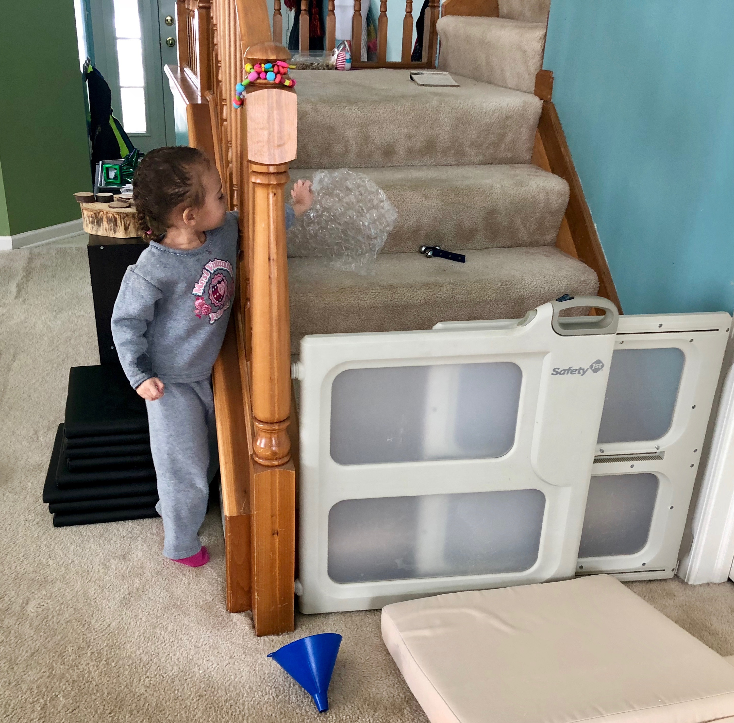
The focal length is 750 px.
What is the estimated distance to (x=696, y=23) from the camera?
1715 mm

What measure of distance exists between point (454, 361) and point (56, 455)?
1.21 metres

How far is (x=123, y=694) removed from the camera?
4.67ft

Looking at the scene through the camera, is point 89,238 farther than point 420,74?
No

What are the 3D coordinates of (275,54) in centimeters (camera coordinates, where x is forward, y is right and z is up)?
(124, -15, 51)

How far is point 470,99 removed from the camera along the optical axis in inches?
91.2

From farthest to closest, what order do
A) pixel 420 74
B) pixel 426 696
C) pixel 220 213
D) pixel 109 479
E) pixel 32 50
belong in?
pixel 32 50, pixel 420 74, pixel 109 479, pixel 220 213, pixel 426 696

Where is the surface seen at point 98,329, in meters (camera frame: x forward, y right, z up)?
(2.25, -0.81, 0.10)

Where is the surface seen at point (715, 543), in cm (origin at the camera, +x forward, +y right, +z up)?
(177, 82, -43)

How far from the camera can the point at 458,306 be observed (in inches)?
75.4

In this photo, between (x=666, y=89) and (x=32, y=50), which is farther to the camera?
(x=32, y=50)

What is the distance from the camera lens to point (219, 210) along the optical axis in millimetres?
1589

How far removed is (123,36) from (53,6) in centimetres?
112

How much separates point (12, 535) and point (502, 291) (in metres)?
1.38

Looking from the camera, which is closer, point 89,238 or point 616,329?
point 616,329

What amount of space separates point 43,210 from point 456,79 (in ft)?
8.88

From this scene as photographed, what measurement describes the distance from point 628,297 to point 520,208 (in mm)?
408

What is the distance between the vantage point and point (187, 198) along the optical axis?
1.54 metres

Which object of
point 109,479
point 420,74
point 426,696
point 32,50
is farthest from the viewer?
point 32,50

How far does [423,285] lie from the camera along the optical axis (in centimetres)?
190

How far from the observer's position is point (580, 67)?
7.20 feet

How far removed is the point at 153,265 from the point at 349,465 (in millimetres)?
584

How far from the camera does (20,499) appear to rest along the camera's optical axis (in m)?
2.03
